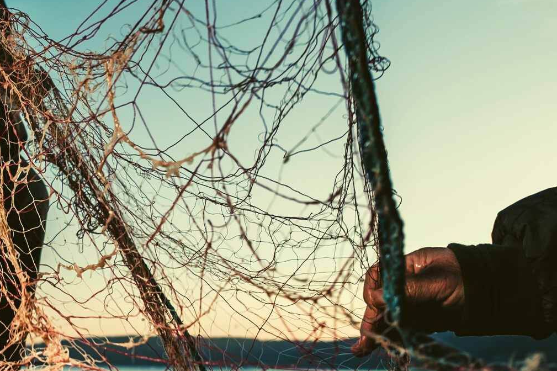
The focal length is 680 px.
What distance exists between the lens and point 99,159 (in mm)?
1063

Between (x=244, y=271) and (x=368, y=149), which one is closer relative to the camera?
(x=368, y=149)

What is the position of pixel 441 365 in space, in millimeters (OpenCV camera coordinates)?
(123, 142, 555)

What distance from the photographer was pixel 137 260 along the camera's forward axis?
3.61ft

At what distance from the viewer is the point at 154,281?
1116mm

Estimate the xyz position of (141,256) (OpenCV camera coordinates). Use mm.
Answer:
(-225, 116, 1098)

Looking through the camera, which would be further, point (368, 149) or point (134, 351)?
point (134, 351)

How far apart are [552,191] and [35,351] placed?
115 cm

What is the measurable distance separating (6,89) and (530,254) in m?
1.07

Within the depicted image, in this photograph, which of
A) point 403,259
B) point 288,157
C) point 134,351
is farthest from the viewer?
point 134,351

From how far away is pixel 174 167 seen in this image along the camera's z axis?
870mm

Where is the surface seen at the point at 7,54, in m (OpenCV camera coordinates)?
(-0.48, -0.24, 1.18)

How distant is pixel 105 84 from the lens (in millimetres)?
1022

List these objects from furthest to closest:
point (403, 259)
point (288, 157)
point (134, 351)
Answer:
point (134, 351) > point (288, 157) > point (403, 259)

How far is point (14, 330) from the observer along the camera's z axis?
1048 mm

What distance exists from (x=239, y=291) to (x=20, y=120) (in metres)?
0.56

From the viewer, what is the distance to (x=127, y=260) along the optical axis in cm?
110

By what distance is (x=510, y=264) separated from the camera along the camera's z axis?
1473 millimetres

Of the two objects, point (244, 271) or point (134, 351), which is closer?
point (244, 271)

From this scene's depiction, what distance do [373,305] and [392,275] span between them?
0.62 metres

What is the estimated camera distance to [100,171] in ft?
3.50

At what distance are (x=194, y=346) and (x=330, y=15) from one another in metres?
0.68

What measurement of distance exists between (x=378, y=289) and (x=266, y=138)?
0.39 metres
